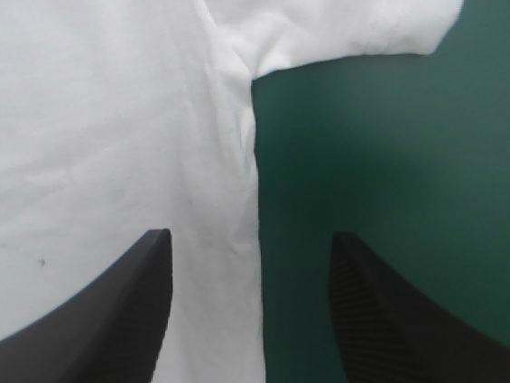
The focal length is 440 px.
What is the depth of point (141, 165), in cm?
16.2
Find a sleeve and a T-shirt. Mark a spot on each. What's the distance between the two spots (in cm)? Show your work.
Sleeve: pixel (289, 7), depth ~ 14.8 cm
T-shirt: pixel (108, 62), depth ~ 15.7 cm
Difference in the image plane ~ 6.4 cm
Depth difference = 15.7 - 14.8 = 0.9 cm
Distance = sqrt(difference in the image plane**2 + depth difference**2) = sqrt(6.4**2 + 0.9**2) = 6.5 cm
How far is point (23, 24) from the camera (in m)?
0.157
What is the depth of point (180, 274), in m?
0.167
